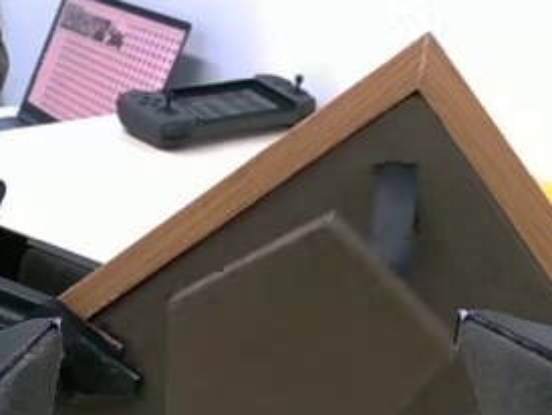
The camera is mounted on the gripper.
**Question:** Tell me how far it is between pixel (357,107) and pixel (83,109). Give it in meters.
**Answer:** Approximately 0.914 m.

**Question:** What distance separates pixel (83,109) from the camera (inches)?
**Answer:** Its depth is about 41.3 in.

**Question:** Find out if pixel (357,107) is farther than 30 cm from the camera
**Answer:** no

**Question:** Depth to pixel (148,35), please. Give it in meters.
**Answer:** Around 0.997 m.

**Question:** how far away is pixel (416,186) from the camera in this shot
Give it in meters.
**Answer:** Estimated at 0.180 m.

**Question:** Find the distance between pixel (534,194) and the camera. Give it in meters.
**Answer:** I'd estimate 0.182 m.

